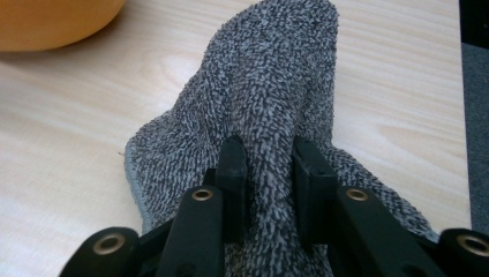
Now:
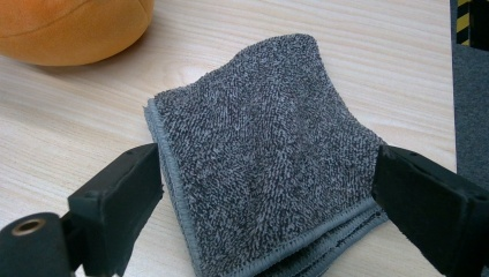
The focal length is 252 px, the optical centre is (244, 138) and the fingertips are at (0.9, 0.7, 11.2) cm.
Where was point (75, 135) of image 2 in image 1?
[33, 135]
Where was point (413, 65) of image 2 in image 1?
[420, 59]
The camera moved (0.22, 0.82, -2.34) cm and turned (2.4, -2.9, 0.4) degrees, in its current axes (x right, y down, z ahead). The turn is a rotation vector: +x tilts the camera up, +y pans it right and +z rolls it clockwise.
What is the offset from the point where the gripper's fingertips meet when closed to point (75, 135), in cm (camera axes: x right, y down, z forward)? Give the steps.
In image 1: (33, 135)
Lens distortion: small
Without the rotation = (33, 135) rotated by (-2.4, 2.9, -0.4) degrees = (54, 147)
Parallax in x = 54 − 75 = -21 px
Pixels from centre = 54 − 244 = -190 px
Depth = (focal length × move right − pixels from centre × move ahead) ÷ parallax = (252 × 0.22 − (-190) × (-2.34)) ÷ (-21) = (55.44 − 444.6) ÷ (-21) = -389.16 ÷ (-21) = 18.5 cm
Right of the camera = (x − centre x) × depth ÷ focal length = (75 − 244) × 18.5 ÷ 252 = -12.4 cm
Down from the camera = (y − centre y) × depth ÷ focal length = (135 − 138) × 18.5 ÷ 252 = -0.2 cm
From the fingertips = (right, down, depth) − fingertips = (-12.4, -0.2, 18.5) − (0.9, 0.7, 11.2) = (-13.3, -0.9, 7.3) cm
Between the fingers? no
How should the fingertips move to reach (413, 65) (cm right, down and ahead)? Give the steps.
In image 1: (420, 59)
Lens distortion: small
Without the rotation = (420, 59) rotated by (-2.4, 2.9, -0.4) degrees = (437, 66)
Parallax in x = 437 − 413 = 24 px
Pixels from centre = 437 − 244 = 193 px
Depth = (focal length × move right − pixels from centre × move ahead) ÷ parallax = (252 × 0.22 − 193 × (-2.34)) ÷ 24 = (55.44 − (-451.62)) ÷ 24 = 507.06 ÷ 24 = 21.1 cm
Right of the camera ≈ 14.4 cm
Down from the camera ≈ -6.2 cm
From the fingertips = (right, down, depth) − fingertips = (14.4, -6.2, 21.1) − (0.9, 0.7, 11.2) = (13.5, -6.9, 9.9) cm
Between the fingers? no
